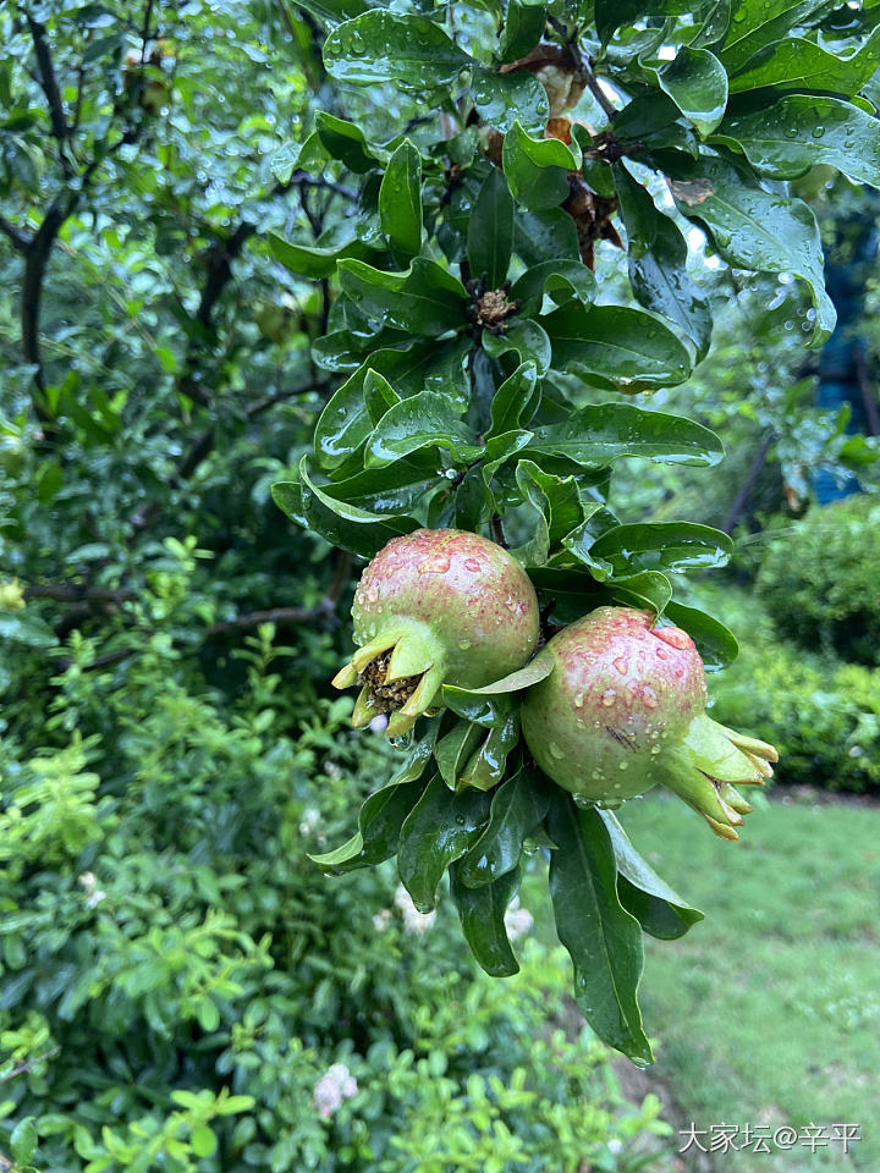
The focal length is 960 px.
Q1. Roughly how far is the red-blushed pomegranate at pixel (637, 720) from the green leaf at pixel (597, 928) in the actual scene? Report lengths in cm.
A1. 6.4

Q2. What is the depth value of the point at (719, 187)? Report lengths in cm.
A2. 29.0

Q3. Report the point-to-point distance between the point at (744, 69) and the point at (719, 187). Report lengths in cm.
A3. 3.3

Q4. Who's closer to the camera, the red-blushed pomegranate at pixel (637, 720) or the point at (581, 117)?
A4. red-blushed pomegranate at pixel (637, 720)

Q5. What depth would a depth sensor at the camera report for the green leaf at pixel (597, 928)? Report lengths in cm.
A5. 26.3

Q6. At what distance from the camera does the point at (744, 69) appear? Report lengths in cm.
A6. 28.2

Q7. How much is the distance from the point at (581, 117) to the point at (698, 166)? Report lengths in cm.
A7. 4.3

